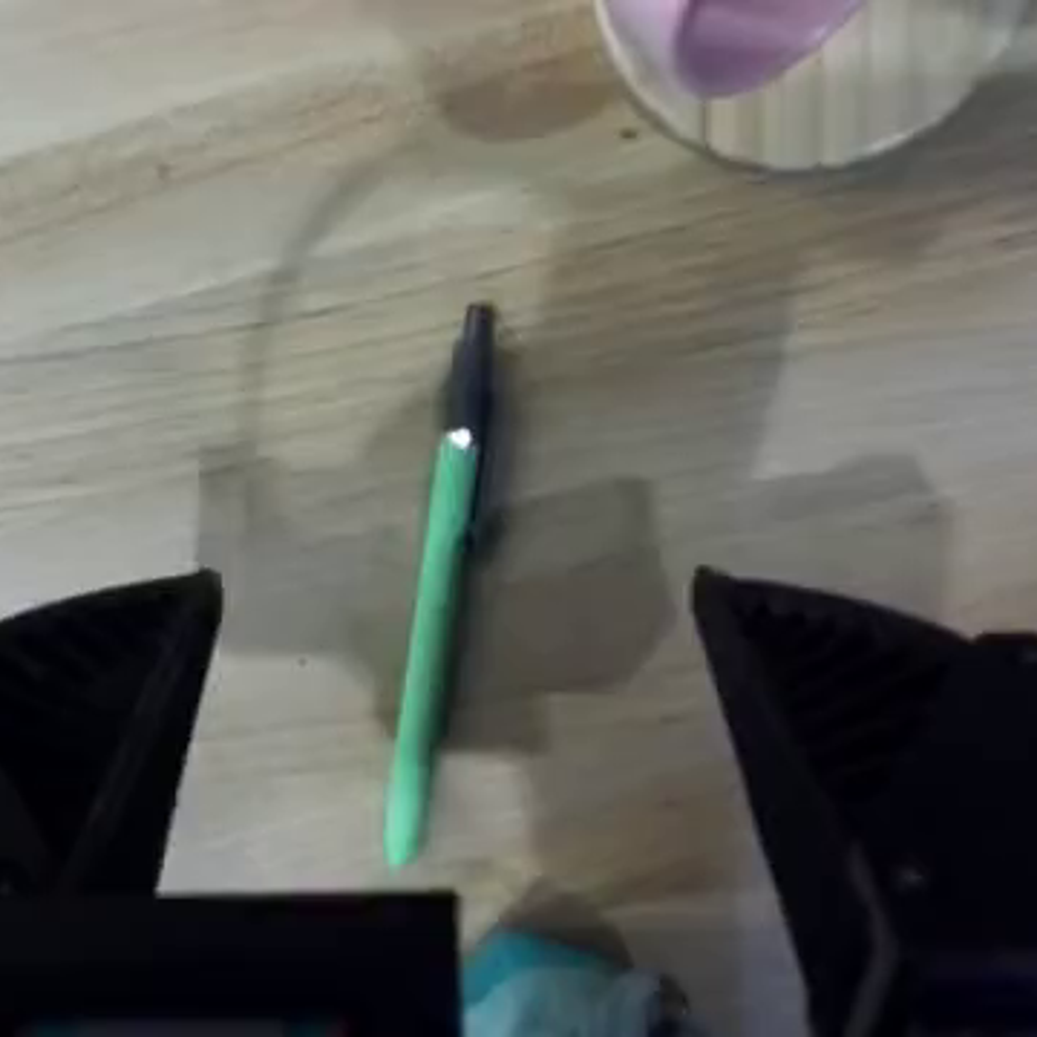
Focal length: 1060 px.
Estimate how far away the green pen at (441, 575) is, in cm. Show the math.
True size ~ 14.8 cm
Opposite edges: (399, 866), (481, 305)
Size in pixels = sqrt((481 - 399)**2 + (866 - 305)**2) = 567 px
Distance from the camera = focal length * true size / size in pixels = 1060 * 14.8 / 567 = 27.7 cm
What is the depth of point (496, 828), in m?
0.28
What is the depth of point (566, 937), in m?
0.28
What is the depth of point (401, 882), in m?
0.28
